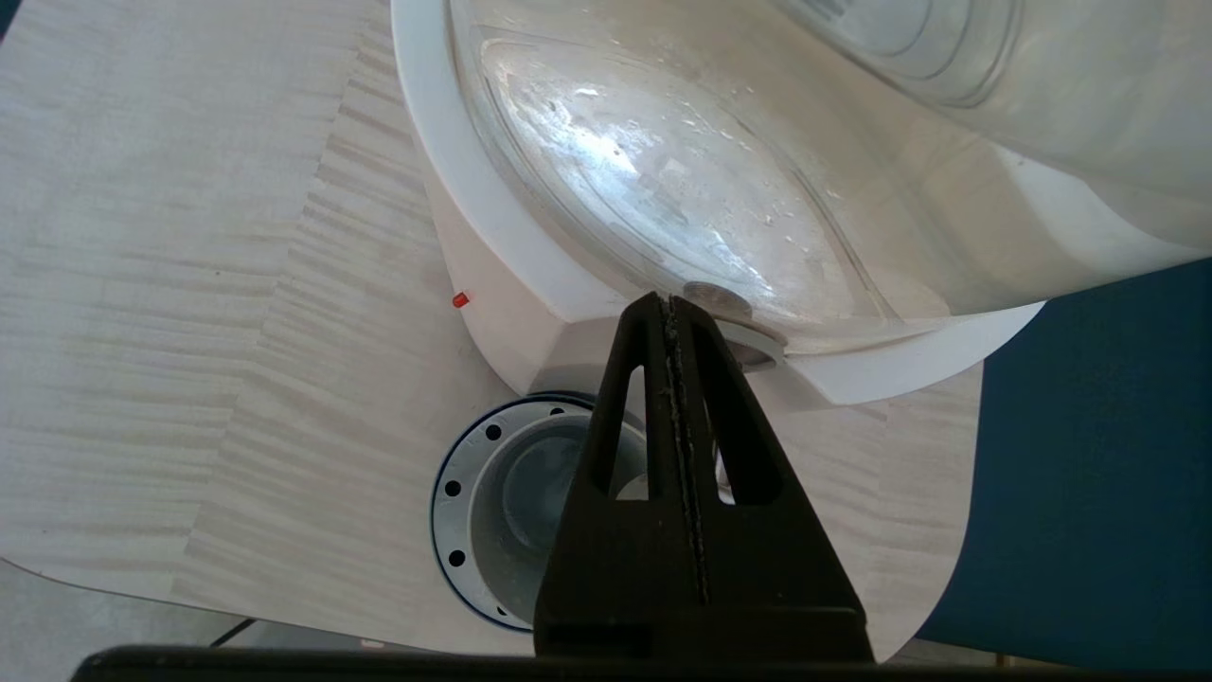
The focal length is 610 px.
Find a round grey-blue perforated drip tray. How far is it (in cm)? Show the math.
Pixel: (511, 462)
Edges: (468, 604), (529, 397)
Apparent size = √((529 - 468)² + (604 - 397)²) = 216 px
True size ≈ 10.7 cm
Distance = focal length · true size / apparent size = 610 · 10.7 / 216 = 30.2 cm
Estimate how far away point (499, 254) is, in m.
0.14
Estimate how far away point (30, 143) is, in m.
0.35
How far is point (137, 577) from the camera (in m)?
0.32
